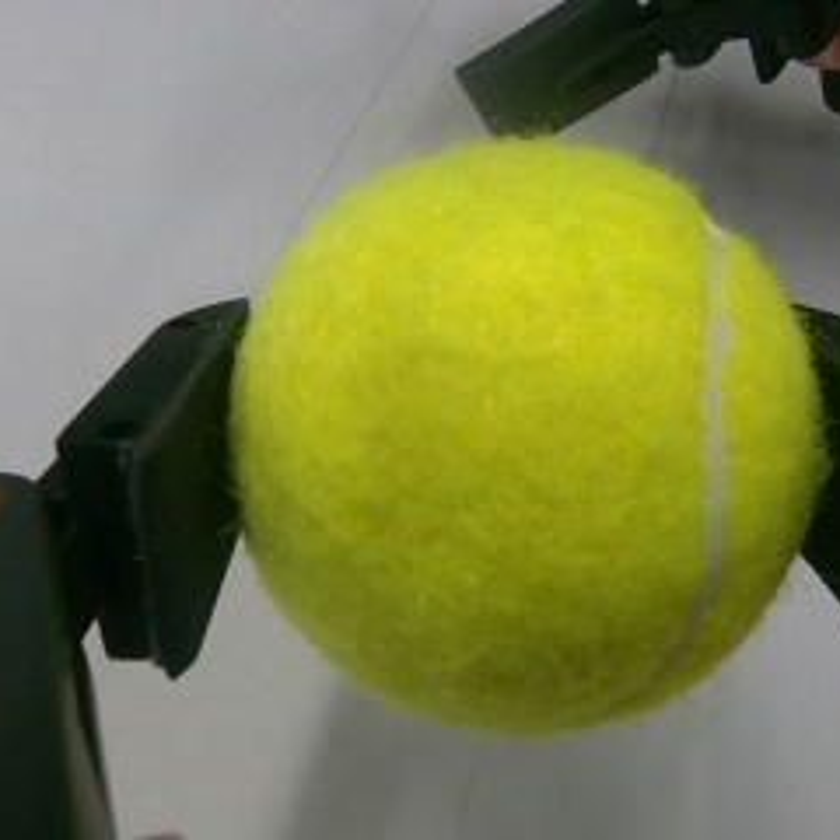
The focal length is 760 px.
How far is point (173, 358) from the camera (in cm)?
8.9
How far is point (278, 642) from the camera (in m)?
0.163
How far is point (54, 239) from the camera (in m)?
0.206
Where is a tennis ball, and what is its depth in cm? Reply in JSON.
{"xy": [523, 414], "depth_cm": 5.8}
